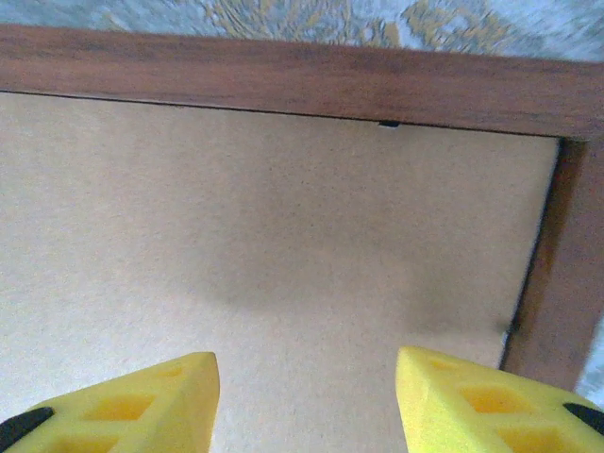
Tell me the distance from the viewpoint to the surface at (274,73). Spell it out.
three inches

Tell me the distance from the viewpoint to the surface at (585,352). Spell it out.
four inches

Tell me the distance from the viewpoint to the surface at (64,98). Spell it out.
four inches

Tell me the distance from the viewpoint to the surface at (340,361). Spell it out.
four inches

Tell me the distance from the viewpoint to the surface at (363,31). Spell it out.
four inches

